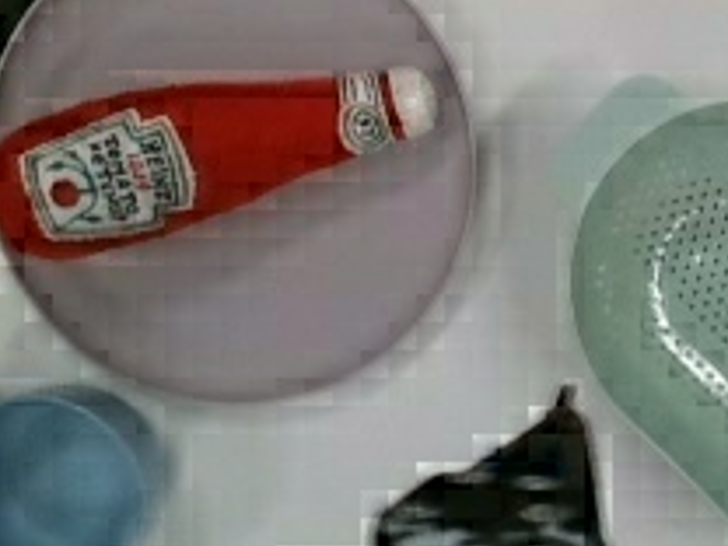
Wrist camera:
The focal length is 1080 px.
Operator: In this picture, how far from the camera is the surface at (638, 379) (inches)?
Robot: Approximately 20.9 inches.
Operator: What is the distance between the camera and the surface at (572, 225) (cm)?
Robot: About 57.1 centimetres.
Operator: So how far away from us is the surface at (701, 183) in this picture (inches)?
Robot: Approximately 20.8 inches.
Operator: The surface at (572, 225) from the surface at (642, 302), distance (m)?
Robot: It's about 0.062 metres.
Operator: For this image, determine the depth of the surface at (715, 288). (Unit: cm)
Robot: Estimated at 53.2 centimetres.
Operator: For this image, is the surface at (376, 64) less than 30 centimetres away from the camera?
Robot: no
